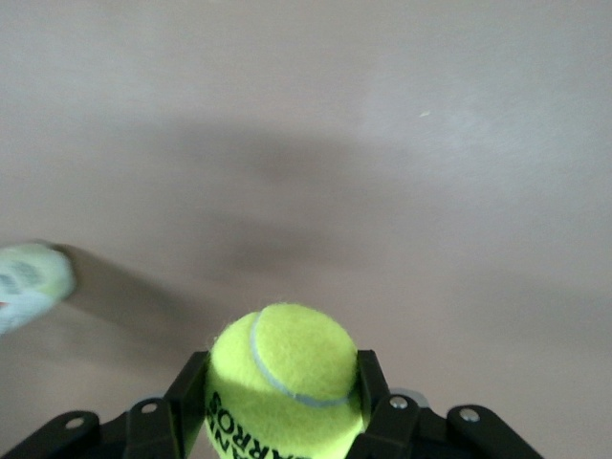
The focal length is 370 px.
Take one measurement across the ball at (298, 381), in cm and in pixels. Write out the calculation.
Actual size ~ 5.5 cm
Opposite edges: (207, 381), (357, 381)
Size in pixels = 357 - 207 = 150 px
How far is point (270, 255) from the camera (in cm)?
36.7
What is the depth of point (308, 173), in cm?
34.1
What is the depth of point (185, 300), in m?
0.397
